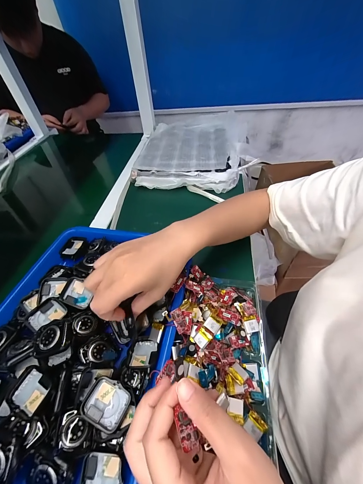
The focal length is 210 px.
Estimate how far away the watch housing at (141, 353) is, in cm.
24.6
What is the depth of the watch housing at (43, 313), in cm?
26.6
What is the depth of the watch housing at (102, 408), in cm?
20.8
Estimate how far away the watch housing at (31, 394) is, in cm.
21.1
